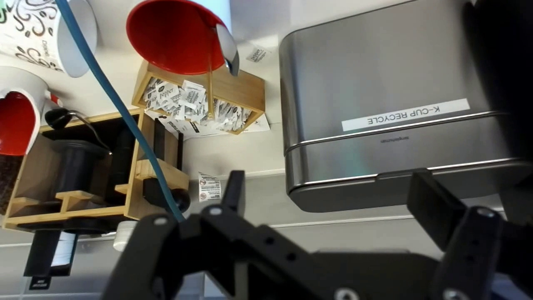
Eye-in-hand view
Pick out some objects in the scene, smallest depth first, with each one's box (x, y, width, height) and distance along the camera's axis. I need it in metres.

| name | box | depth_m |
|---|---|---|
| white patterned paper cup | [0, 0, 97, 78] | 0.315 |
| gray metal box | [279, 0, 253, 212] | 0.328 |
| white sugar packet | [182, 80, 23, 11] | 0.401 |
| white sugar packet | [182, 88, 21, 22] | 0.415 |
| small wooden box | [132, 60, 133, 75] | 0.461 |
| white mug red interior | [0, 66, 50, 87] | 0.464 |
| white sugar packet | [199, 172, 23, 30] | 0.549 |
| small wooden box | [2, 109, 187, 122] | 0.561 |

